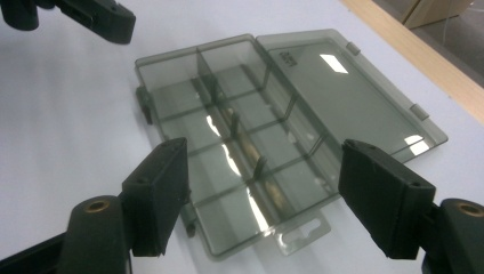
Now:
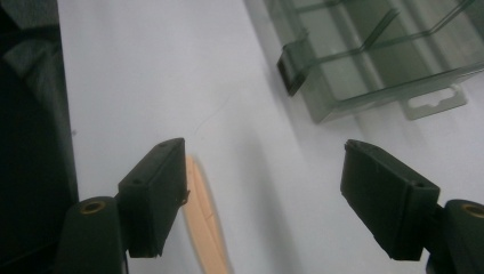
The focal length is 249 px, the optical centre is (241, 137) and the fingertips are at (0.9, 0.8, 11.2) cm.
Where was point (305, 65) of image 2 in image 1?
[193, 218]
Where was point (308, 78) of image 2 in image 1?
[197, 227]
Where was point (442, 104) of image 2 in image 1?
[312, 234]
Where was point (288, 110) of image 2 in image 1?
[191, 250]
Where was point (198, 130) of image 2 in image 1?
out of view
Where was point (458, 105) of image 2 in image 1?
[326, 232]
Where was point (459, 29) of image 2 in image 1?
[326, 155]
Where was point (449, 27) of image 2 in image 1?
[319, 152]
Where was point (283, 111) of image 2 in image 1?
[187, 252]
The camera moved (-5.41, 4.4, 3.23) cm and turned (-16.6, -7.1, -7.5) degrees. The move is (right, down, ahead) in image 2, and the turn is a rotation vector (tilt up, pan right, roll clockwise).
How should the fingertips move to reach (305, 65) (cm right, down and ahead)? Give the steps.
Same point in image 1: (193, 218)
Lens distortion: small
With the camera's turn undone = (193, 218) rotated by (16.6, 7.1, 7.5) degrees = (221, 138)
Parallax in x = 221 - 305 = -84 px
Pixels from centre = 221 - 241 = -20 px
Depth = (focal length × move right - pixels from centre × move ahead) / parallax = (249 × (-5.41) - (-20) × 3.23) / (-84) = (-1347.09 - (-64.6)) / (-84) = -1282.49 / (-84) = 15.3 cm
Right of the camera = (x - centre x) × depth / focal length = (305 - 241) × 15.3 / 249 = 3.9 cm
Down from the camera = (y - centre y) × depth / focal length = (65 - 137) × 15.3 / 249 = -4.4 cm
From the fingertips = (right, down, depth) - fingertips = (3.9, -4.4, 15.3) - (0.9, 0.8, 11.2) = (3.0, -5.2, 4.1) cm
Between the fingers? no
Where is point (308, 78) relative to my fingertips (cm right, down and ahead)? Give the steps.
Same point in image 1: (197, 227)
Lens distortion: small
With the camera's turn undone = (197, 227) rotated by (16.6, 7.1, 7.5) degrees = (224, 147)
Parallax in x = 224 - 308 = -84 px
Pixels from centre = 224 - 241 = -17 px
Depth = (focal length × move right - pixels from centre × move ahead) / parallax = (249 × (-5.41) - (-17) × 3.23) / (-84) = (-1347.09 - (-54.91)) / (-84) = -1292.18 / (-84) = 15.4 cm
Right of the camera = (x - centre x) × depth / focal length = (308 - 241) × 15.4 / 249 = 4.1 cm
Down from the camera = (y - centre y) × depth / focal length = (78 - 137) × 15.4 / 249 = -3.6 cm
From the fingertips = (right, down, depth) - fingertips = (4.1, -3.6, 15.4) - (0.9, 0.8, 11.2) = (3.2, -4.4, 4.2) cm
Between the fingers? no
